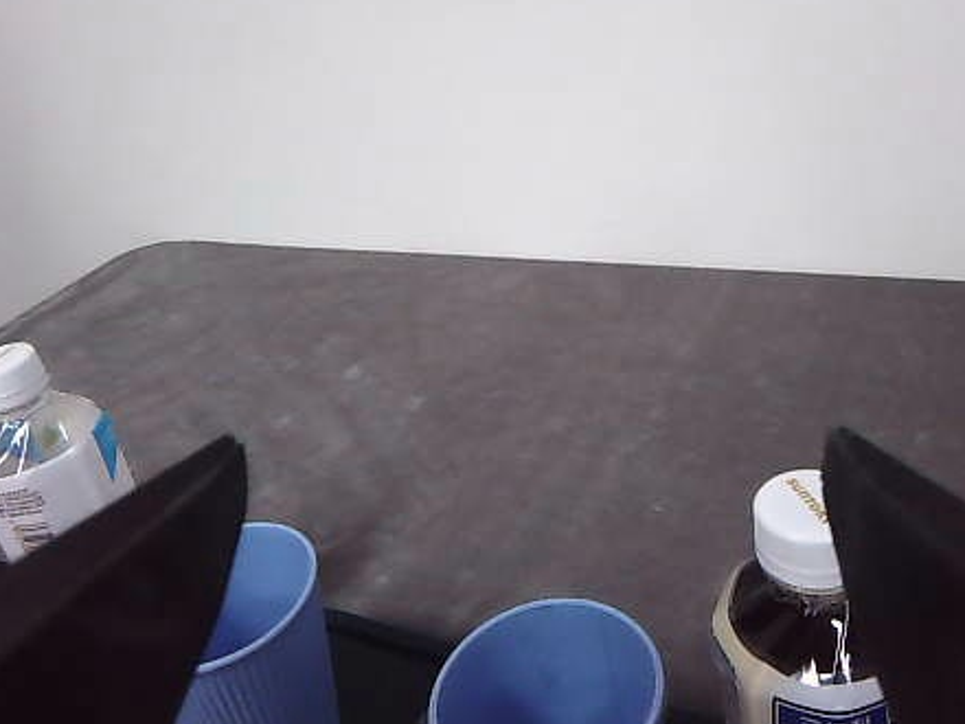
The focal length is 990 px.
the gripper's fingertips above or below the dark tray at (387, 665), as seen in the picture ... Above.
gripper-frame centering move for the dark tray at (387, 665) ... Left: 7 cm, down: 32 cm.
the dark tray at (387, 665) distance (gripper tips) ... 43 cm.
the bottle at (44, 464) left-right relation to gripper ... Left.
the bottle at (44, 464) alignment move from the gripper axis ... Left: 21 cm, down: 18 cm.
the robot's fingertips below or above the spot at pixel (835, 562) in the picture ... Above.
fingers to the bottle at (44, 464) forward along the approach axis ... 26 cm.
